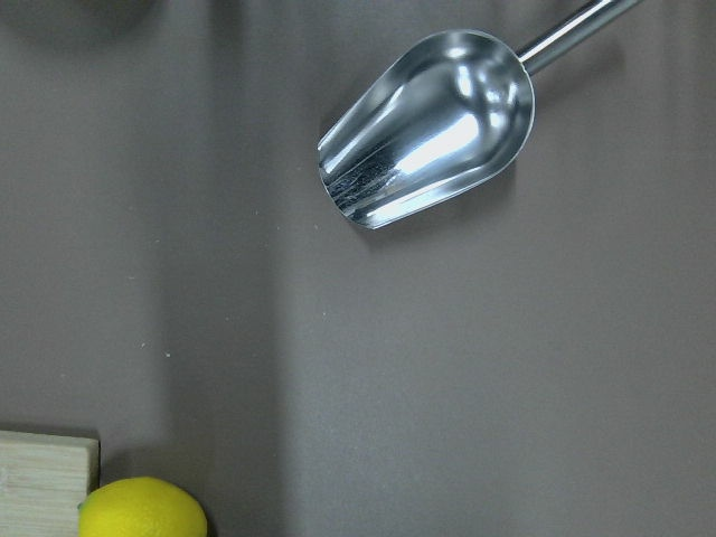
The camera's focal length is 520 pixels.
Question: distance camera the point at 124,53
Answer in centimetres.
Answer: 36.6 centimetres

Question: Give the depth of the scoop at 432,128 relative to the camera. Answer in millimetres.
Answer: 344 millimetres

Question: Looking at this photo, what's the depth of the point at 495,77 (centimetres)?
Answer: 33.4 centimetres

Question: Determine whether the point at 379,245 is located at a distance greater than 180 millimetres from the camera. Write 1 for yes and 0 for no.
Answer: 1

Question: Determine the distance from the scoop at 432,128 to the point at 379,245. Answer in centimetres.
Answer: 8.9 centimetres

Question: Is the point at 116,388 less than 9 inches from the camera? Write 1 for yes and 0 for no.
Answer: 0

